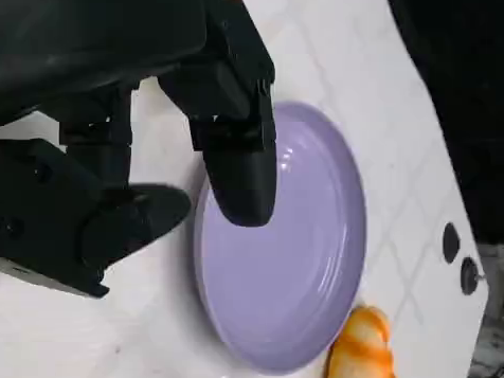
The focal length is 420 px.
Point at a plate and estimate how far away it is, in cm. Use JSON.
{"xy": [292, 263], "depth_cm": 34.3}
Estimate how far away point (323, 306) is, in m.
0.35
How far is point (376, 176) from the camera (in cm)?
46.1
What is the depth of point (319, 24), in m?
0.40
